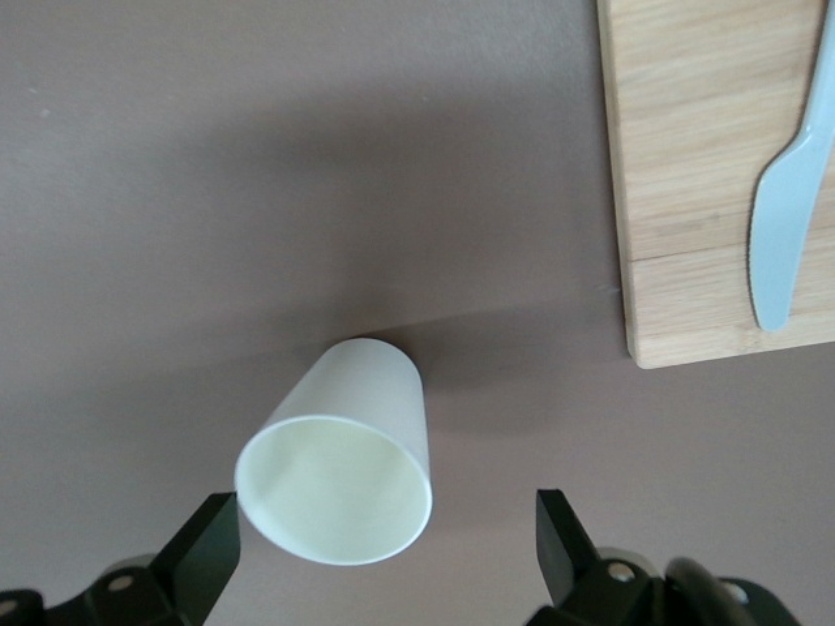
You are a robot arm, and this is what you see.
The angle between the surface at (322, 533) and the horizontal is 54 deg.
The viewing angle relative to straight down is 24 deg.
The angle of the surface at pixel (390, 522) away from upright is 34 deg.
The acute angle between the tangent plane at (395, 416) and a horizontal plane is 83 deg.
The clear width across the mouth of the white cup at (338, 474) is 7.1 cm.
